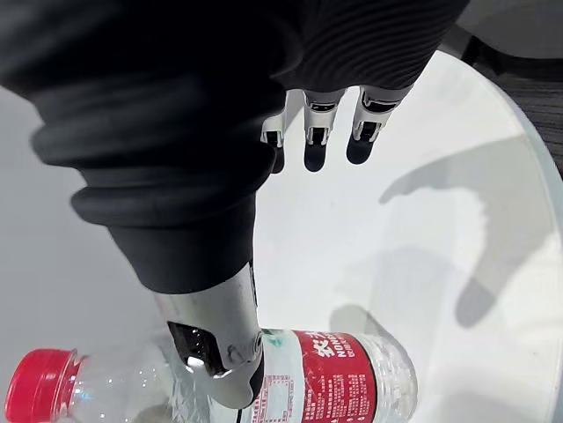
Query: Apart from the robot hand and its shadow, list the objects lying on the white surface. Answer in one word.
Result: Bottle
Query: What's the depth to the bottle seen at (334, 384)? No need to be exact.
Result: 0.15 meters.
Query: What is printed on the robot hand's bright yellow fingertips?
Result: The fingertips are black, not yellow.
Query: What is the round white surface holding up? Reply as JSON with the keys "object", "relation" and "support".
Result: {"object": "plastic bottle", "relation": "on", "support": "round white surface"}
